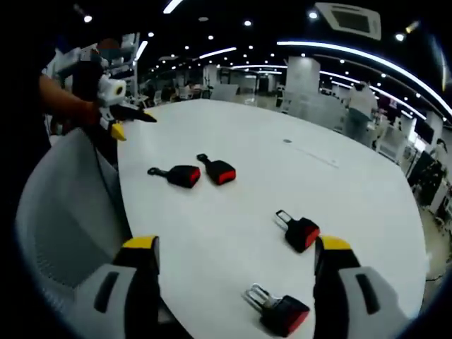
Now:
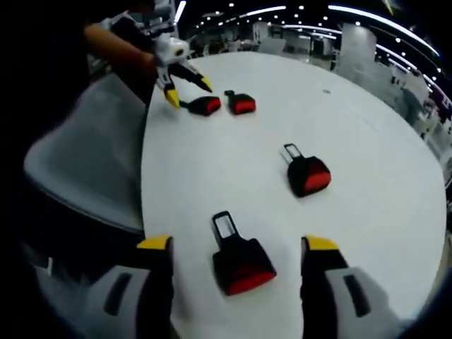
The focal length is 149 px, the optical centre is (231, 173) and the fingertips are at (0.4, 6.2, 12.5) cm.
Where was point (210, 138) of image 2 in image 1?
[201, 214]
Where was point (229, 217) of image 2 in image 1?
[258, 288]
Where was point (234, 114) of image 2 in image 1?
[216, 184]
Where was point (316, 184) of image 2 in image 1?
[311, 240]
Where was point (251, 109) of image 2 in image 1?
[232, 177]
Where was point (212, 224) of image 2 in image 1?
[247, 297]
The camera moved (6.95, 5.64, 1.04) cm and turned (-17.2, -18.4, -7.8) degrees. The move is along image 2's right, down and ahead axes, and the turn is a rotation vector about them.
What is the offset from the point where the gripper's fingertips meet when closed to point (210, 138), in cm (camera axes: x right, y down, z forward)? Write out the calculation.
Match in image 1: (201, 214)
Lens distortion: small
Corrected for the turn = (201, 214) rotated by (17.2, 18.4, 7.8) degrees = (248, 167)
Disparity in x = 248 − 210 = 38 px
Pixels from centre = 248 − 231 = 17 px
Depth = (focal length × move right − pixels from centre × move ahead) ÷ disparity = (149 × 6.95 − 17 × 1.04) ÷ 38 = (1035.55 − 17.68) ÷ 38 = 1017.87 ÷ 38 = 26.8 cm
Right of the camera ≈ -3.9 cm
Down from the camera ≈ -6.5 cm
Offset = (right, down, depth) − fingertips = (-3.9, -6.5, 26.8) − (0.4, 6.2, 12.5) = (-4.3, -12.7, 14.3) cm
Is that point where the fingertips would close? no
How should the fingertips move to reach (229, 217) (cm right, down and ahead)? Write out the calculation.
Match in image 1: (258, 288)
Lens distortion: significant, but it mostly cancels in the depth
Corrected for the turn = (258, 288) rotated by (17.2, 18.4, 7.8) degrees = (290, 240)
Disparity in x = 290 − 229 = 61 px
Pixels from centre = 290 − 231 = 59 px
Depth = (focal length × move right − pixels from centre × move ahead) ÷ disparity = (149 × 6.95 − 59 × 1.04) ÷ 61 = (1035.55 − 61.36) ÷ 61 = 974.19 ÷ 61 = 16.0 cm
Right of the camera ≈ -0.2 cm
Down from the camera ≈ 5.0 cm
Offset = (right, down, depth) − fingertips = (-0.2, 5.0, 16.0) − (0.4, 6.2, 12.5) = (-0.6, -1.2, 3.5) cm
Is that point where the fingertips would close? no
